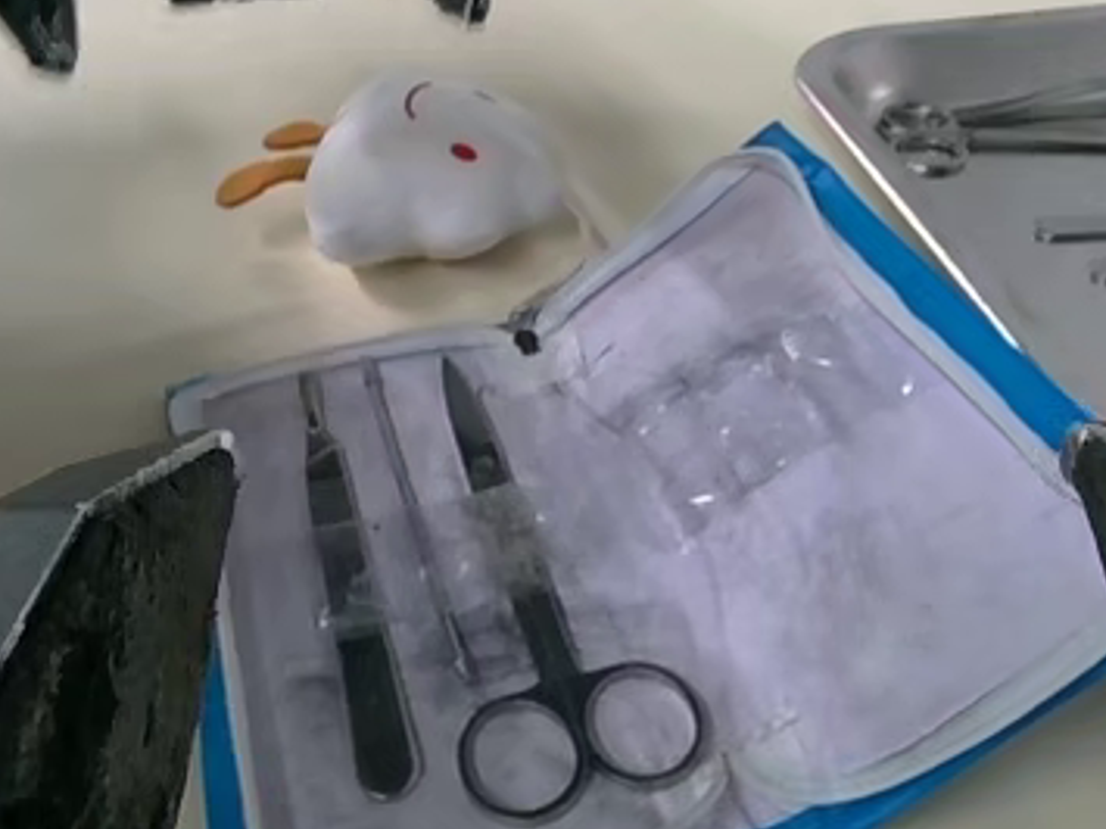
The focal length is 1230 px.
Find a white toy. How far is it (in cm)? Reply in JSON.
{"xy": [434, 166], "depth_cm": 33.7}
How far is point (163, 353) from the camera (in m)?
0.30
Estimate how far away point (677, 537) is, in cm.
24.1
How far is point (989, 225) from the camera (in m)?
0.34
